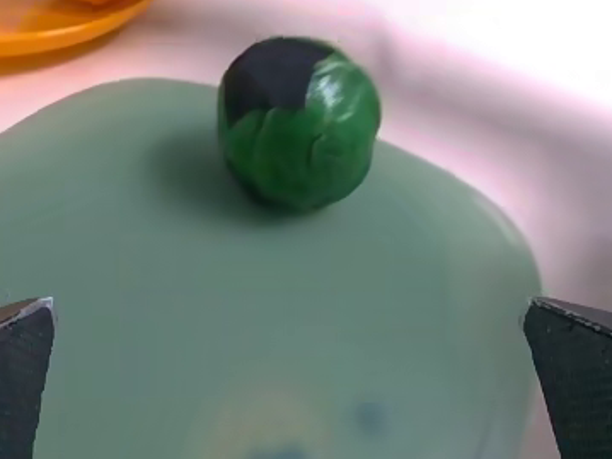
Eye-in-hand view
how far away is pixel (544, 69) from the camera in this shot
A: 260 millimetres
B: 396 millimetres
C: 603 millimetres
B
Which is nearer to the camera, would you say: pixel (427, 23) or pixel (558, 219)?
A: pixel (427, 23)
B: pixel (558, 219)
B
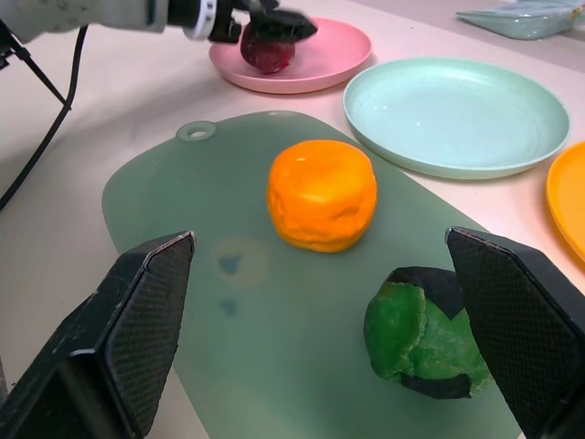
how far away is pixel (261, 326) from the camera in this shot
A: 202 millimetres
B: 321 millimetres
A
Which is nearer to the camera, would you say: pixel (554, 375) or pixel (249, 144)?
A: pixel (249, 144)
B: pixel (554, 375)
B
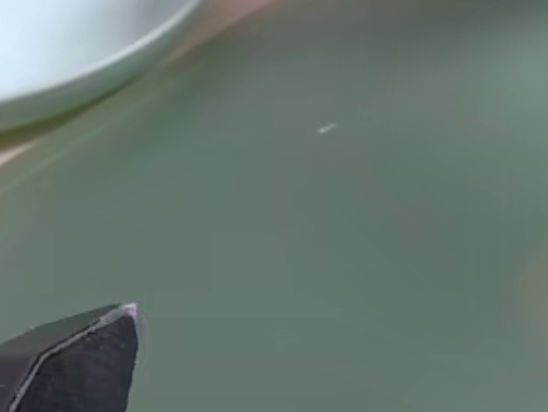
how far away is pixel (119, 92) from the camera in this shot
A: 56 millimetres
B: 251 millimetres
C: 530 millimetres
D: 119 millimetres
B
